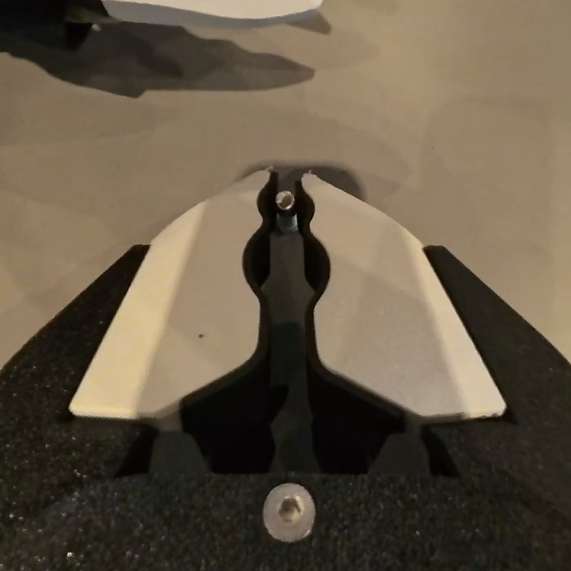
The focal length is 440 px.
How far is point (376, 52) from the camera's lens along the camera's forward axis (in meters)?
0.178

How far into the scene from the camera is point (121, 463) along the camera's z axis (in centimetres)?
6.2

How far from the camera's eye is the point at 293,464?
147mm

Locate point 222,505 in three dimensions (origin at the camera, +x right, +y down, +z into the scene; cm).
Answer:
(-0.7, 2.4, 5.4)

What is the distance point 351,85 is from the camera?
0.174m

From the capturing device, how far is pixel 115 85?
0.168 metres

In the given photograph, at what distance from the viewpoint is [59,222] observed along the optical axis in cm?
15.7

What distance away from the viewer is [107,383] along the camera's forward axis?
0.070m

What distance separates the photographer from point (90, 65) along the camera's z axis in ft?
0.555

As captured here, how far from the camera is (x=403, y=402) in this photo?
68 millimetres
